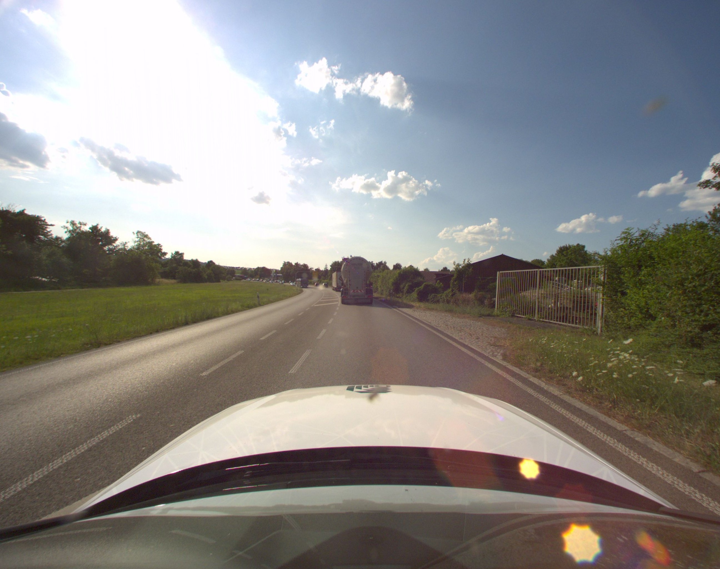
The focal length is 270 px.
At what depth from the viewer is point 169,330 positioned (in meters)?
9.79

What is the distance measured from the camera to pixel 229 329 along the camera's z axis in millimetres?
9641

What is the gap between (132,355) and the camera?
616 centimetres

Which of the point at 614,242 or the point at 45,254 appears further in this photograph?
the point at 45,254

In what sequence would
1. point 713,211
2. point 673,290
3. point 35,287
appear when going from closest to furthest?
point 673,290 → point 713,211 → point 35,287

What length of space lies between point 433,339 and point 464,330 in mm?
2367

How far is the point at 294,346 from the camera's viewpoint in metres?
6.70

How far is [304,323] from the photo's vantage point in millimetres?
10713

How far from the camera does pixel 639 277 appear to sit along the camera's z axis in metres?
8.32

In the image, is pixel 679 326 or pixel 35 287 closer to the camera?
pixel 679 326

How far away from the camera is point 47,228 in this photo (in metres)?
46.7

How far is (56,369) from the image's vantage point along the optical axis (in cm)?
517

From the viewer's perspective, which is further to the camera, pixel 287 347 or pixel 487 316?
pixel 487 316

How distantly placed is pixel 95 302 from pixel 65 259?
3138 cm

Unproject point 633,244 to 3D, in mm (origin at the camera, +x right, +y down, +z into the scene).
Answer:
(8660, -1227, 8700)

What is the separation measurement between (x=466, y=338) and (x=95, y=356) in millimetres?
9212

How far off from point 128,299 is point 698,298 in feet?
137

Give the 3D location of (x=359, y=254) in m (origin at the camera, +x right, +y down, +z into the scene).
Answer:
(-0.43, -2.22, 21.35)

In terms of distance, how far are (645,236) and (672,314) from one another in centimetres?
472

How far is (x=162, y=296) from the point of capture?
1397 inches

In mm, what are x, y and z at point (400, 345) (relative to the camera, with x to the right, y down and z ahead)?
(893, 1522, 6685)

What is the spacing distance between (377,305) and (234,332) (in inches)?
481

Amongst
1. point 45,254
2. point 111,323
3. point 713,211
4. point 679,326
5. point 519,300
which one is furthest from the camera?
point 45,254
